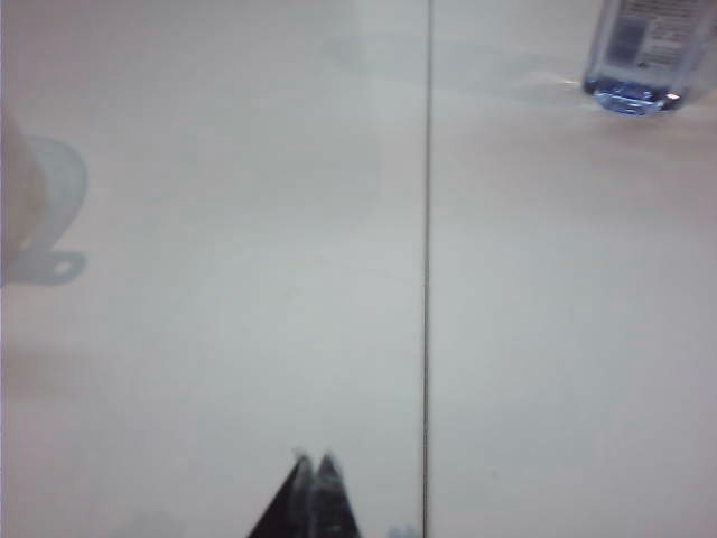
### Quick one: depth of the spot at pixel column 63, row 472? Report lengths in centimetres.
18.3 centimetres.

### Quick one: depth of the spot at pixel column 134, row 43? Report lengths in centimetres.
41.1 centimetres.

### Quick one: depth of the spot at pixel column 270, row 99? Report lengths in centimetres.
34.5 centimetres.

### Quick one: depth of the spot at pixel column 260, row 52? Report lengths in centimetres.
39.1 centimetres.

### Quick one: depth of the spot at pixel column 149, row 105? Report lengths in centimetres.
34.7 centimetres.

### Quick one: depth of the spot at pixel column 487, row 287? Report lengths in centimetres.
22.9 centimetres.

